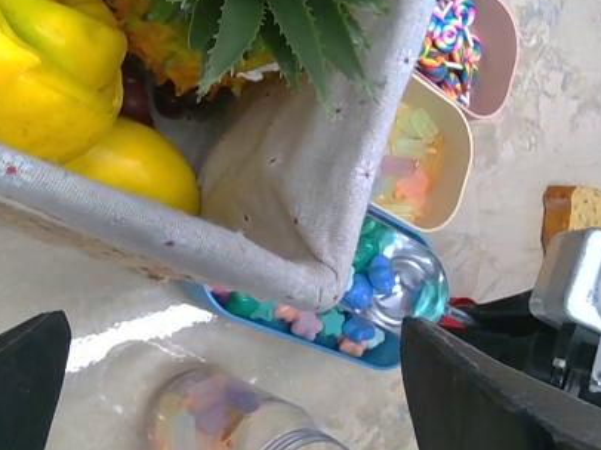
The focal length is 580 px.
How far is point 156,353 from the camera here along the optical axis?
35.1 centimetres

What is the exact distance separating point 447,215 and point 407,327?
0.31m

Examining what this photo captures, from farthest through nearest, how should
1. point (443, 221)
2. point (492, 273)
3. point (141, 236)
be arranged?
1. point (492, 273)
2. point (443, 221)
3. point (141, 236)

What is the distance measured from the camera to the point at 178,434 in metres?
0.32

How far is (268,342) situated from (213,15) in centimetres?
27.5

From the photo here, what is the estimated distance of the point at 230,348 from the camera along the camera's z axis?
0.38m

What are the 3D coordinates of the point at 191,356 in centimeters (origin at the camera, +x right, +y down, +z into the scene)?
(-7.0, 8.4, 36.4)

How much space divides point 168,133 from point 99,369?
14.5 cm

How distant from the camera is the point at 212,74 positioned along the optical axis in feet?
0.48

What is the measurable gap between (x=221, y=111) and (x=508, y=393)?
0.28 meters

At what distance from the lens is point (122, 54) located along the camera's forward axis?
0.738 feet

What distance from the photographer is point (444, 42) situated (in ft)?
1.46

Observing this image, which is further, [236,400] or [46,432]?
[236,400]

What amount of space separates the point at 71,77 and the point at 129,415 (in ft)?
0.74

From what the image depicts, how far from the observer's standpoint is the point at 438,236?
1.612 feet

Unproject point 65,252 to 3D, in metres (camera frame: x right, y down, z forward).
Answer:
(-0.133, 0.016, 0.319)

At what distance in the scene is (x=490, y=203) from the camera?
1.735 feet

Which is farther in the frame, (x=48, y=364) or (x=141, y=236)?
(x=141, y=236)

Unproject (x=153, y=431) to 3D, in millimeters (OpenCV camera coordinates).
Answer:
(-88, 123, 336)

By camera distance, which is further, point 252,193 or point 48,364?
point 252,193

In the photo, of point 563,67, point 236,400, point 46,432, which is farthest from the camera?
point 563,67

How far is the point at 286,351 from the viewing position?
0.41 metres

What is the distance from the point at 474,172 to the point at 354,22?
35.4cm
